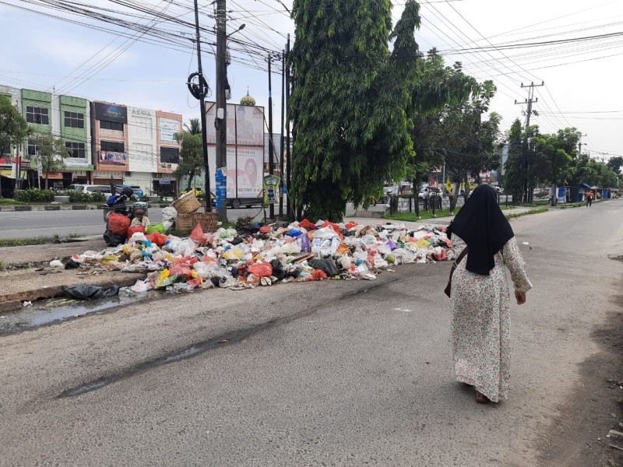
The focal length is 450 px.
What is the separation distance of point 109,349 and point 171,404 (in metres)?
1.50

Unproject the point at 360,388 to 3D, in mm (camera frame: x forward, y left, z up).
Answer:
(3553, -387, -1234)

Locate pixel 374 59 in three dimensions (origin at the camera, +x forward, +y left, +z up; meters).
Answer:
(12.02, -1.68, 4.68)

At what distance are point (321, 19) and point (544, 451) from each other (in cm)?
1187

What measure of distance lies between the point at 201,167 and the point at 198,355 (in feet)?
123

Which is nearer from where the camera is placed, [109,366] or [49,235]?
[109,366]

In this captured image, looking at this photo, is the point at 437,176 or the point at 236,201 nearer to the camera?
the point at 236,201

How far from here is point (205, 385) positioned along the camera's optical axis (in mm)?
3562

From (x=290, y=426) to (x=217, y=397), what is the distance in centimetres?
70

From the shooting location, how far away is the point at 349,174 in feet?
41.1

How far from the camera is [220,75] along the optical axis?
12383 mm

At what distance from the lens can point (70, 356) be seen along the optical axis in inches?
166

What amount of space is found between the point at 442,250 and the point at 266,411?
867 centimetres

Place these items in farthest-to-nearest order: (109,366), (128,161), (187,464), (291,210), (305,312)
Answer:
(128,161) → (291,210) → (305,312) → (109,366) → (187,464)

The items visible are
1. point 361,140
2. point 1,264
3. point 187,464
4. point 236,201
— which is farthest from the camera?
point 236,201

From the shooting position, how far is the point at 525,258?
1102 centimetres

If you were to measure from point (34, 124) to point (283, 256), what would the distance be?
123 ft

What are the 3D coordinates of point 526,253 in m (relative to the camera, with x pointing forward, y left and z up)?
(11.85, -5.71, -0.53)

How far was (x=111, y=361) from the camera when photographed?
4.08 meters

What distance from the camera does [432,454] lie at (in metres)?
2.70

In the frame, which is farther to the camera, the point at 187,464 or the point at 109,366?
the point at 109,366

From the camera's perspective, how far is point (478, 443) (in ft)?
9.30

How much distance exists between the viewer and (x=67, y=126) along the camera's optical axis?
3950 cm
